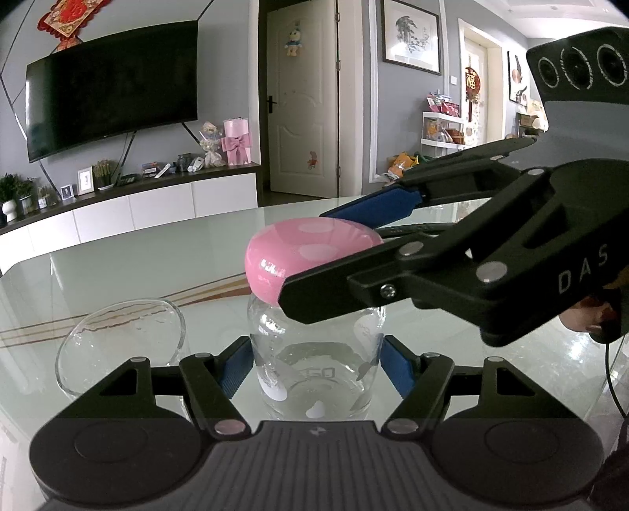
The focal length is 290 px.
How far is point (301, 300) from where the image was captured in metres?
0.10

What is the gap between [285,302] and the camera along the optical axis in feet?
0.33

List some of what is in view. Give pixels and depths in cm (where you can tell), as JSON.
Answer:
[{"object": "wall-mounted television", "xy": [110, 83], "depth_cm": 114.8}, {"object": "clear glass bowl", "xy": [118, 346]}, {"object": "glossy pale-green bench", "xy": [118, 267]}, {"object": "clear glass bottle", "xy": [315, 374]}]

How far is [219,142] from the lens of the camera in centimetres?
161.5

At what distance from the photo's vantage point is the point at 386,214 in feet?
0.46

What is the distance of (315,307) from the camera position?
10.1 cm

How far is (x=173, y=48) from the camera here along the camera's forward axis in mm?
1215

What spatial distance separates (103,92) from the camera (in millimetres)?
1156
